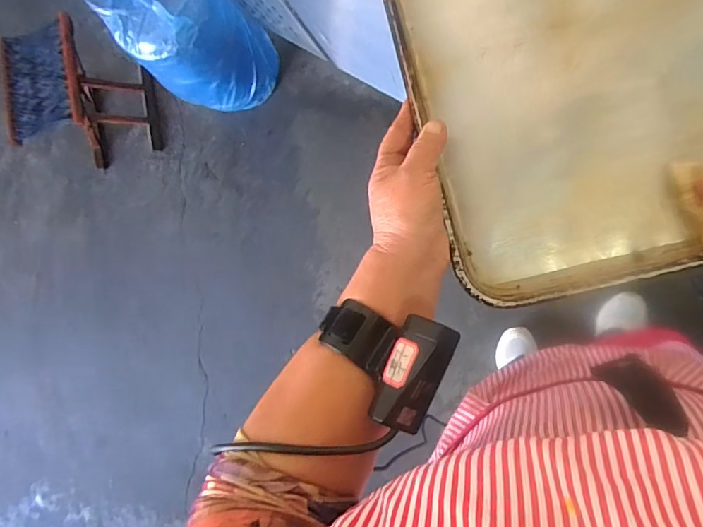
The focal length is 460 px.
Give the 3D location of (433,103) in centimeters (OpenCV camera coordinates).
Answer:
(6.8, -13.2, 37.4)

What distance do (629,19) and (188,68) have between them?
1092mm

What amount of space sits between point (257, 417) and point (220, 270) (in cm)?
123.6

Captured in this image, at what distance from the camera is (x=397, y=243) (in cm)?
31.7

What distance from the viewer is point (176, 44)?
109.9cm

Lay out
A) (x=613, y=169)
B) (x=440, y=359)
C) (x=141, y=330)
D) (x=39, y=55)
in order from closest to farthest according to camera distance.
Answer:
(x=440, y=359)
(x=613, y=169)
(x=39, y=55)
(x=141, y=330)

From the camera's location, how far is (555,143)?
0.36 metres

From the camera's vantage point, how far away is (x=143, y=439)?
5.390ft

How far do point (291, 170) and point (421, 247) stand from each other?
46.37 inches

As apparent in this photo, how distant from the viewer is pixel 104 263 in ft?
5.50

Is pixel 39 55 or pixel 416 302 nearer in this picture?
pixel 416 302

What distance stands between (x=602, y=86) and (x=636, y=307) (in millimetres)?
915

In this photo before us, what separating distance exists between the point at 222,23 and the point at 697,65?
1115mm

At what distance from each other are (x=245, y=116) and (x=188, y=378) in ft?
2.80

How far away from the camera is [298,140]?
1.42 m

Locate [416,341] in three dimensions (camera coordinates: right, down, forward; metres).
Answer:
(0.040, 0.048, 0.282)

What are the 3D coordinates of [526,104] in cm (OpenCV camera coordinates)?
(14.0, -12.7, 35.8)

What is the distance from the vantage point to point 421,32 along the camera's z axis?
37.9 cm

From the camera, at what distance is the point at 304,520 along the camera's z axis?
0.881 ft

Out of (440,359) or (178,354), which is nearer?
(440,359)

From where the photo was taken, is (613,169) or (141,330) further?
(141,330)

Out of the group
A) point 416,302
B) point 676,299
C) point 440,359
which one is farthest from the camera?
point 676,299

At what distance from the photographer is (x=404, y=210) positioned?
316 millimetres
